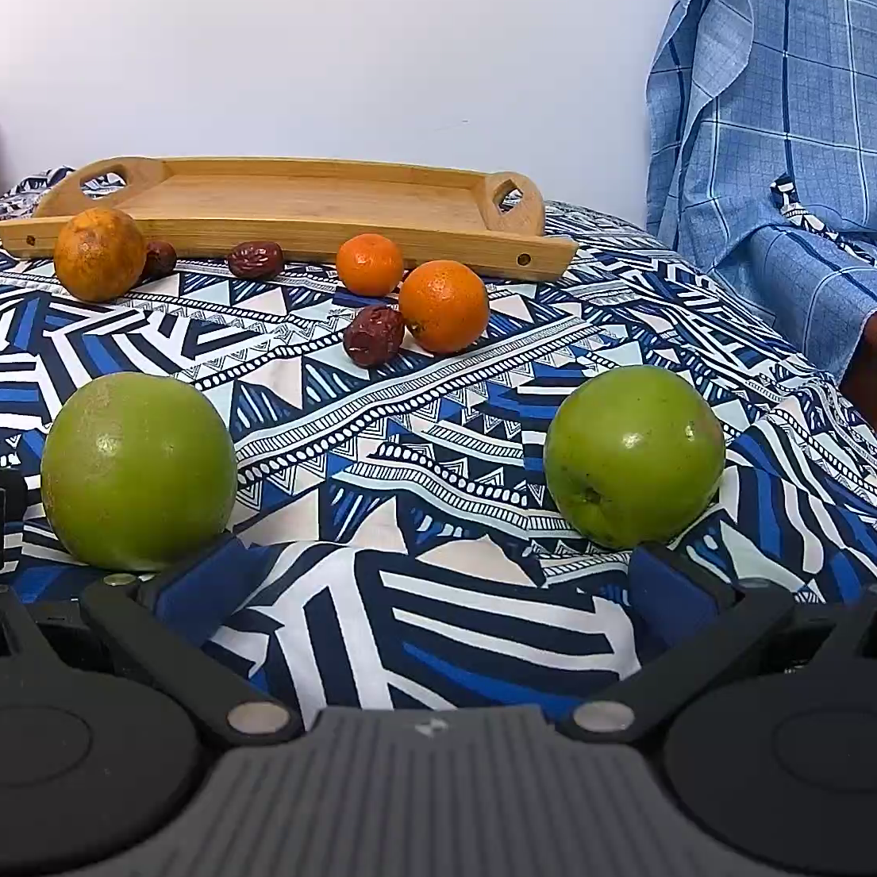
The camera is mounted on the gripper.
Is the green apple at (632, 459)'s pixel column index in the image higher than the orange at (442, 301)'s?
Yes.
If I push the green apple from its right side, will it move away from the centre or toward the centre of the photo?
Toward the centre.
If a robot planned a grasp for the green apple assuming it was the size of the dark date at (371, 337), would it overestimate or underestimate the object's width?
Underestimate.
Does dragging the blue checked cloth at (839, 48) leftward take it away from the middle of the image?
No.
